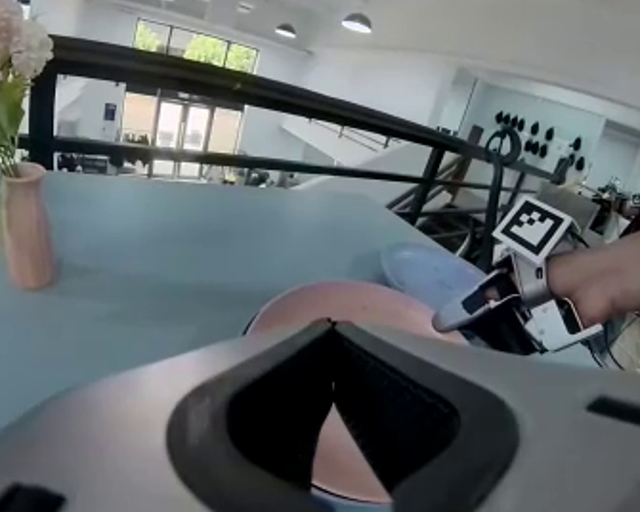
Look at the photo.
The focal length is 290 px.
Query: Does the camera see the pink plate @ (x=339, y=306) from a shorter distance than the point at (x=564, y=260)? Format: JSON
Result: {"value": false}
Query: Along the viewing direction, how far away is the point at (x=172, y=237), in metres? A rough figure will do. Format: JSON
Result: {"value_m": 0.43}
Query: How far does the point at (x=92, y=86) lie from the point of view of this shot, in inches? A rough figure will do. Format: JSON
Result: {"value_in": 185}
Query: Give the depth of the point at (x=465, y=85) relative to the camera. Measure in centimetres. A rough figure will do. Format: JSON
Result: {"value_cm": 473}
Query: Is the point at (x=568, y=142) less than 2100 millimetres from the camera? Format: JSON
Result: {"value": false}
